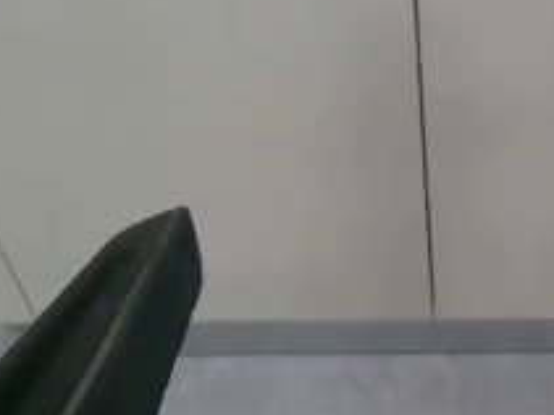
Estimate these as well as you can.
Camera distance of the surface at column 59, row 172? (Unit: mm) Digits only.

827

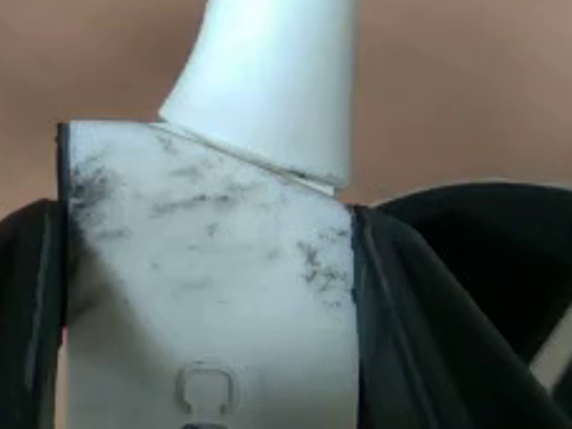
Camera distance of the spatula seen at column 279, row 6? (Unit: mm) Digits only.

134

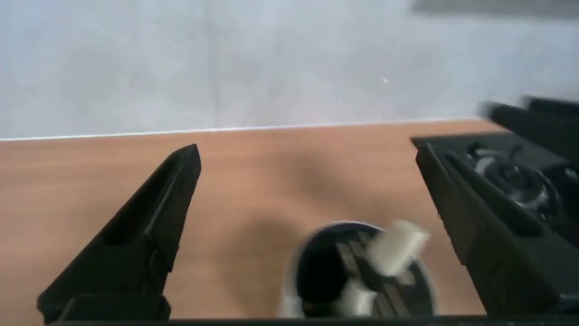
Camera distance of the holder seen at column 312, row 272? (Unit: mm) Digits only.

286

